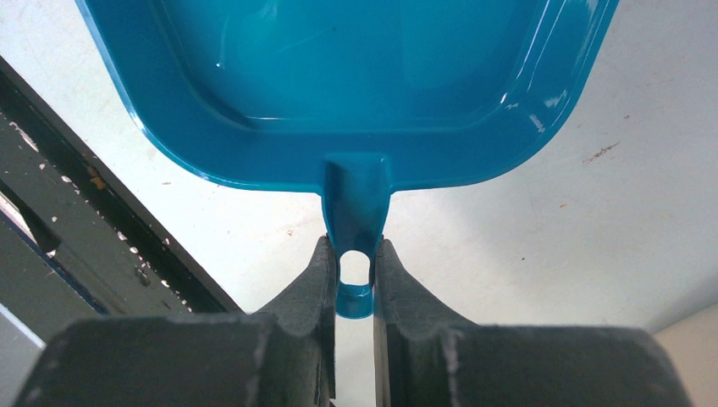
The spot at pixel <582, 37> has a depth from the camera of 3.6 in.
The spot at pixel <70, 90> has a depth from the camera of 9.5 in.
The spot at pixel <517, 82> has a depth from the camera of 4.5 in.
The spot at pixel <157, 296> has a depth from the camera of 10.9 in.
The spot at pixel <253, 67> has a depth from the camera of 4.3 in.
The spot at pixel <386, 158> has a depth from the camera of 4.5 in.
